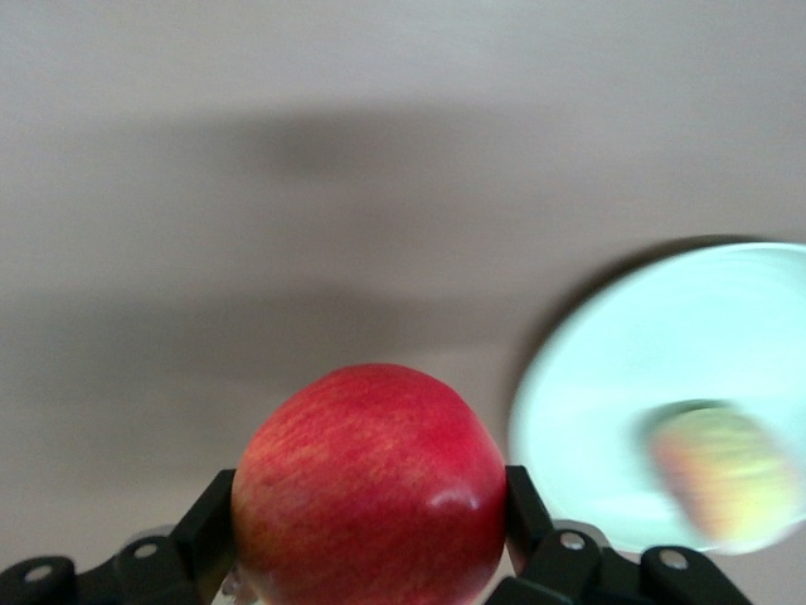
How much is the width of the peach located at (723,487)? -> 6.2 cm
Which lies at the greater depth: the pale green plate located at (629,378) or the red-orange fruit located at (369,479)? -> That's the pale green plate.
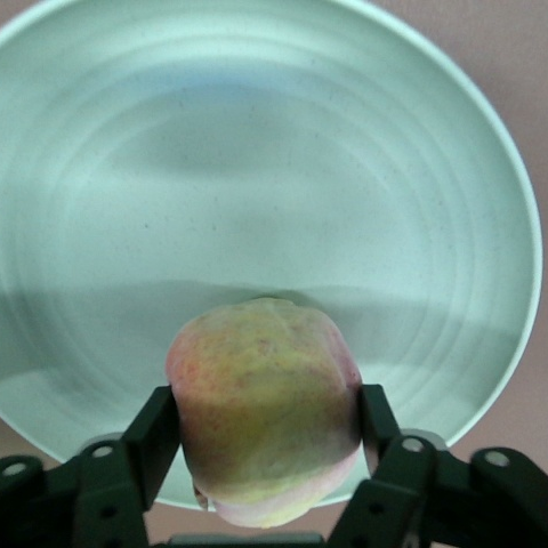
How much is the width of the pale peach located at (264,405)? -> 5.6 cm
Which lies at the greater depth: the green plate located at (215,172) or the pale peach located at (264,405)? -> That's the green plate.
